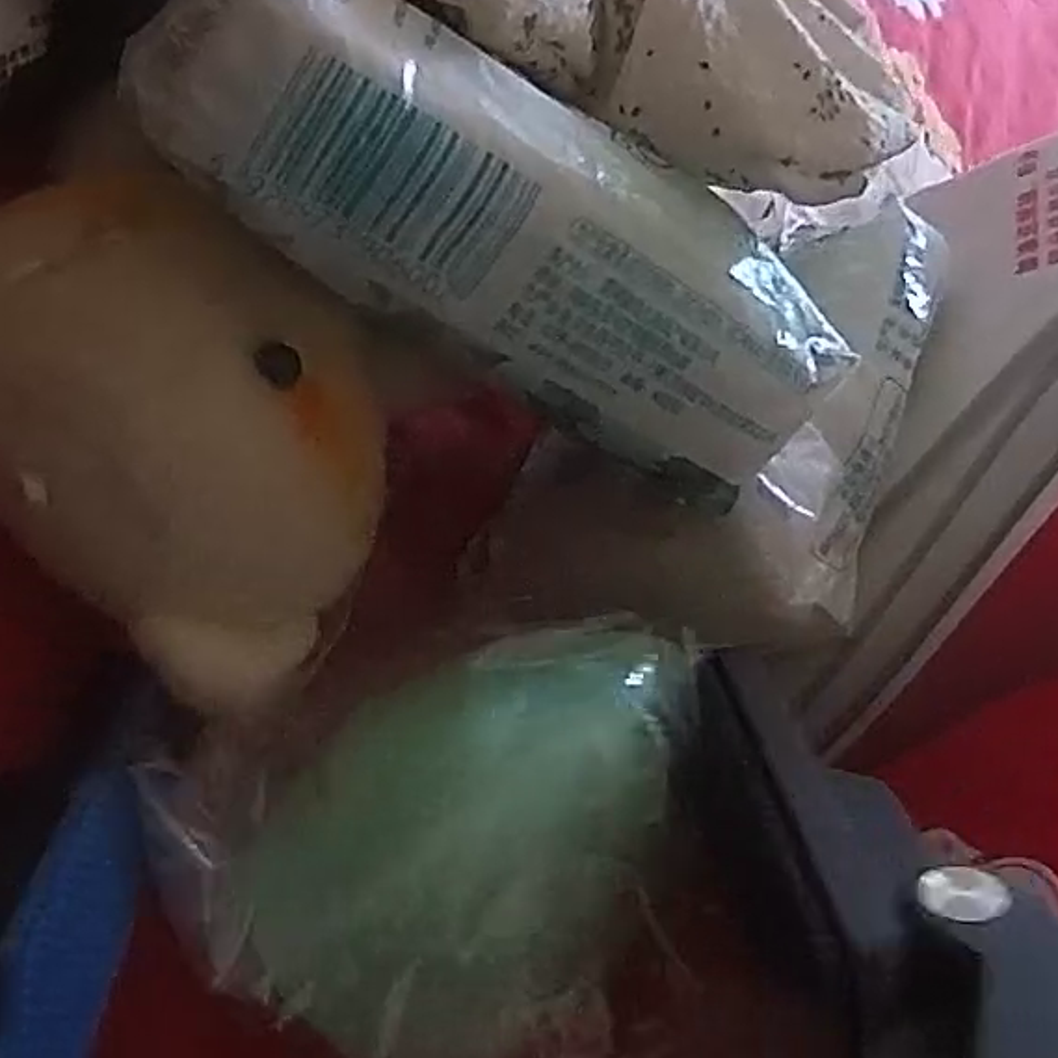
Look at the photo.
(1) In this photo, which way should my eyes move to go from the green-printed tissue pack to the cream bear plush, right or left?
Solution: left
(2) Consider two statements: the cream bear plush is to the right of the green-printed tissue pack, and the cream bear plush is to the left of the green-printed tissue pack. Which statement fails, the second claim or the first claim?
Solution: the first claim
(3) Taking image rows numbered from the top, is the row of the green-printed tissue pack minus the row of the cream bear plush negative or positive?
Solution: negative
